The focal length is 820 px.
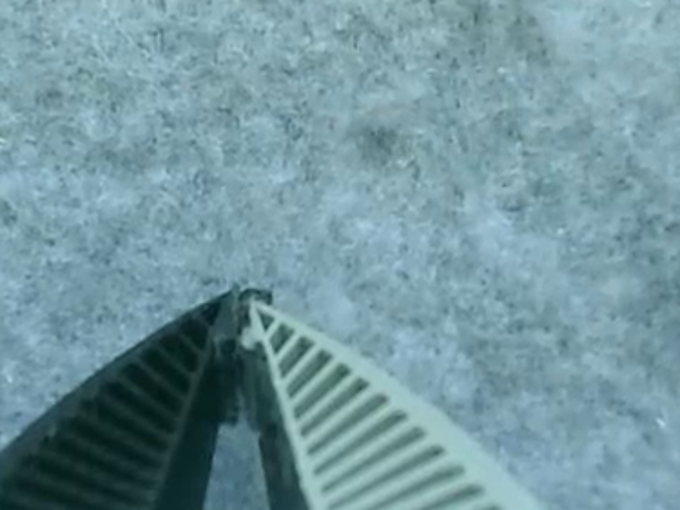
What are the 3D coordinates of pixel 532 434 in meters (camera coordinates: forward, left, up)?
(0.138, -0.031, -0.029)

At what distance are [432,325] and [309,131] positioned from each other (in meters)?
0.04

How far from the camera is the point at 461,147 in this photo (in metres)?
0.14

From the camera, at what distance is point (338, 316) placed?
13.8 cm

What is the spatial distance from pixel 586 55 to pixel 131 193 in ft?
0.27

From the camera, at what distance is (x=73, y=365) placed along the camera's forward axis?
0.14m

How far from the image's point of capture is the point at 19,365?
0.453 feet

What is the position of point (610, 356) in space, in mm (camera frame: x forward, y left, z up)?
(138, -44, -16)

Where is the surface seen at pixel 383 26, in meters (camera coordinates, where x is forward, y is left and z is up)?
(0.139, -0.008, 0.039)

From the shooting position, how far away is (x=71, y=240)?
0.455 ft

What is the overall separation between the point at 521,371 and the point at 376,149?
43mm

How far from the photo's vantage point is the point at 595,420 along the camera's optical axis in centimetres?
13.8

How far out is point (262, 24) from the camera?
5.48 inches

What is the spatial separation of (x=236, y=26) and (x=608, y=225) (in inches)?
2.81

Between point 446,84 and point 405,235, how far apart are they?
2.7cm

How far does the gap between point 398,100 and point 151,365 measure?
6.1 cm

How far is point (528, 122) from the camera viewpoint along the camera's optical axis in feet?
0.46

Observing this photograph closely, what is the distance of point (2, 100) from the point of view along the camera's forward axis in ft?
0.46
